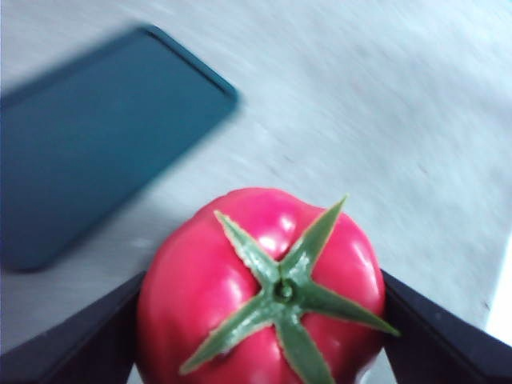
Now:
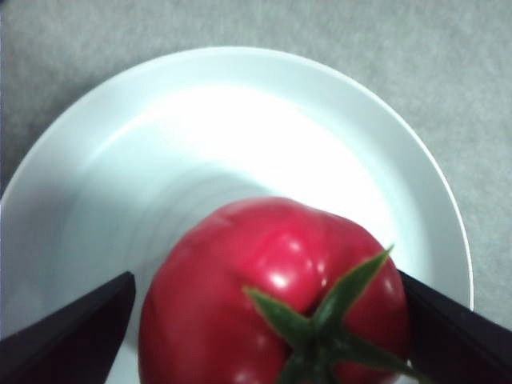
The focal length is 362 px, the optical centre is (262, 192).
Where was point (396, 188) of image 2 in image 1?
hidden
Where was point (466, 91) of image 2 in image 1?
[384, 235]
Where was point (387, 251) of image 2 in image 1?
moved
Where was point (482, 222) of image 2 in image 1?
hidden
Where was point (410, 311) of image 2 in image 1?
on the gripper
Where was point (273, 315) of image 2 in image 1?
moved
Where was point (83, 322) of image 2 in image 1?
on the gripper
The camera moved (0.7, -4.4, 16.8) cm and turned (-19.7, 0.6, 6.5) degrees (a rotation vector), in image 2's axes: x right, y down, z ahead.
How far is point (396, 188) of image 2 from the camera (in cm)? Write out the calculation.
Match in image 1: hidden, so can't triangulate
Estimated depth ≈ 17.3 cm
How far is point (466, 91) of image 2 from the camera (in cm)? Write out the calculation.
Match in image 1: (384, 235)
Lens distortion: small
With the camera's turn undone = (384, 235) rotated by (19.7, -0.6, -6.5) degrees = (380, 95)
Disparity in x = 380 - 466 = -86 px
Pixels from centre = 380 - 262 = 118 px
Depth = (focal length * move right - pixels from centre * move ahead) / disparity = (362 * 0.7 - 118 * 16.8) / (-86) = (253.4 - 1982.4) / (-86) = -1729 / (-86) = 20.1 cm
